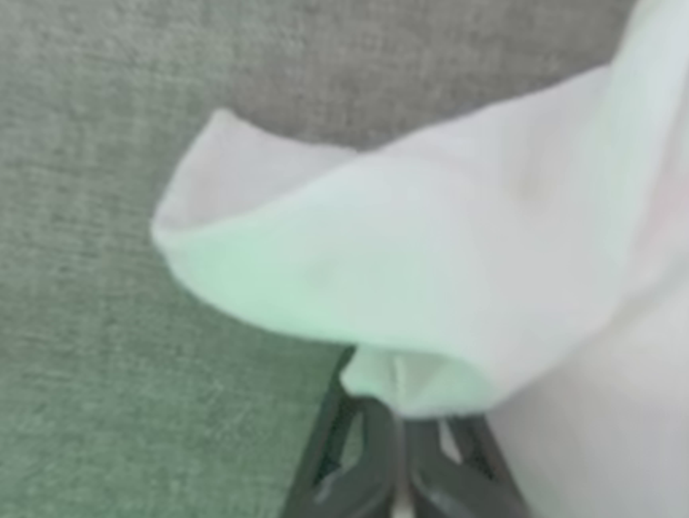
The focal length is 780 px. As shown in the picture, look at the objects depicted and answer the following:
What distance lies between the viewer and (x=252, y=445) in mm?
105

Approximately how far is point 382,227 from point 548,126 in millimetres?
24

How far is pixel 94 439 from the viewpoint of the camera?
10.6cm

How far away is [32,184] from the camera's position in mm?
104

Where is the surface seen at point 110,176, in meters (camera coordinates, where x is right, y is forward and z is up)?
(-0.030, 0.103, 0.011)

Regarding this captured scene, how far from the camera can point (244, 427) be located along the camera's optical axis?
104mm

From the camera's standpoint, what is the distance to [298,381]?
103mm

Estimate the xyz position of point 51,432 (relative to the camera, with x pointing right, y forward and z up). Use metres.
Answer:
(-0.038, 0.106, -0.023)

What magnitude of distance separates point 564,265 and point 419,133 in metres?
0.024

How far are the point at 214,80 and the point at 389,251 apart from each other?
0.034 meters

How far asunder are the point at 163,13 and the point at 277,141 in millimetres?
22

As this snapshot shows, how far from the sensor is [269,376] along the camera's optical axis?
0.104 meters

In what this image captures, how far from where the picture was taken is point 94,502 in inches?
4.20

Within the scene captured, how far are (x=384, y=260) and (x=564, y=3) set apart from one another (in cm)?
4.2

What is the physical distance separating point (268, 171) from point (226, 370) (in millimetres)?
27

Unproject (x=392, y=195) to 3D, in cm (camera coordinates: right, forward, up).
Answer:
(0.5, 8.9, 0.7)

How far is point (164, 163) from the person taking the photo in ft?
0.335

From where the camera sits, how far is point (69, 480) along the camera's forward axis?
0.350 ft
